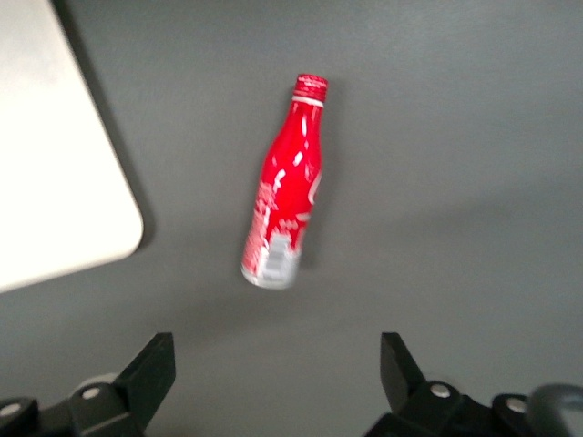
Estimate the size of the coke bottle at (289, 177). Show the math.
True span ≈ 18.8 cm
Edges: (263, 286), (315, 75)
Span in pixels = √((315 - 263)² + (286 - 75)²) = 217 px
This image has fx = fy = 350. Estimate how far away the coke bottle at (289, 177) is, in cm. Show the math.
Distance from the camera = focal length · true span / span in pixels = 350 · 18.8 / 217 = 30.3 cm
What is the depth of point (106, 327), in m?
0.381
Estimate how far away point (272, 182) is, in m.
0.299
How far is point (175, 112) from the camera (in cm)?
32.6
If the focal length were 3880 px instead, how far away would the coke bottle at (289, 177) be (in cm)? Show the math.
Distance from the camera = focal length · true span / span in pixels = 3880 · 18.8 / 217 = 336.1 cm
